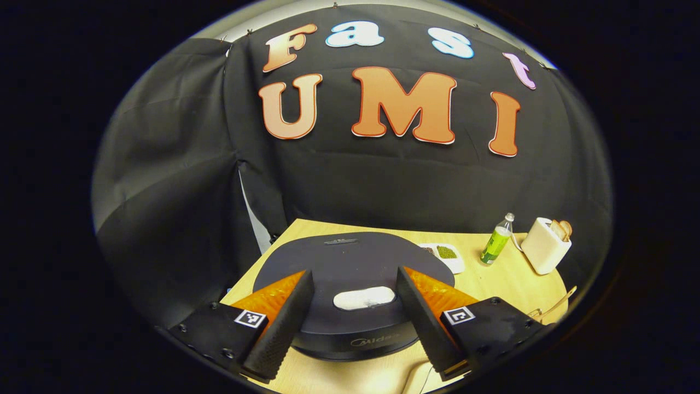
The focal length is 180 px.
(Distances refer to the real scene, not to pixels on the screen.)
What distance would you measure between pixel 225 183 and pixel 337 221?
2.030 ft

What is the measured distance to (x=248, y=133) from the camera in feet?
2.405

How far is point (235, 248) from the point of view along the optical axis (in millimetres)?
839

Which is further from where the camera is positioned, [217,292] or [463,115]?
[217,292]

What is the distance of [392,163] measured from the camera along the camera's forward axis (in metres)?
0.591

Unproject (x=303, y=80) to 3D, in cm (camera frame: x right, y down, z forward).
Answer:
(-18.0, -52.9, 51.7)

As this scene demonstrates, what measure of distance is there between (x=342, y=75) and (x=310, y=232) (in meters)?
0.705

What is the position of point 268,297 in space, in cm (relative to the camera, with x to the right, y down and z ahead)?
(-5.5, 7.6, 9.3)

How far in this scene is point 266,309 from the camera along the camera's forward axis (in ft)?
0.258

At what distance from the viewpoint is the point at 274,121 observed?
65.1 centimetres

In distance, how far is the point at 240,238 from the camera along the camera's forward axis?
2.874 feet

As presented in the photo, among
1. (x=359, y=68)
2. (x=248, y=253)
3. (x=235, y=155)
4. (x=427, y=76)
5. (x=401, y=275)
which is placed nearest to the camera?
(x=401, y=275)

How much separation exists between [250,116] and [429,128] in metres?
0.823

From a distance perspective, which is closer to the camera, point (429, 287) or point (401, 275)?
point (429, 287)

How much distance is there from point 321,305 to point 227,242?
3.082 ft

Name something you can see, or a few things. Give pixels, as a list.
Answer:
- wooden table (492, 282)

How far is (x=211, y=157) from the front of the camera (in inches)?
24.21

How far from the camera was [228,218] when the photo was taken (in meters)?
0.773
